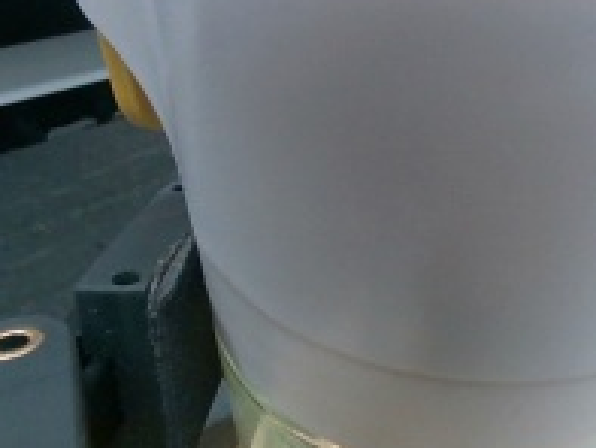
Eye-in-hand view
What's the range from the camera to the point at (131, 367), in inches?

about 3.2in

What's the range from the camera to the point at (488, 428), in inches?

about 2.6in

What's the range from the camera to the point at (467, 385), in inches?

about 2.4in

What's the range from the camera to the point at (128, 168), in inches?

about 26.8in

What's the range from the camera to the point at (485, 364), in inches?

about 2.4in

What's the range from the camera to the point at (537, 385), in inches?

about 2.4in

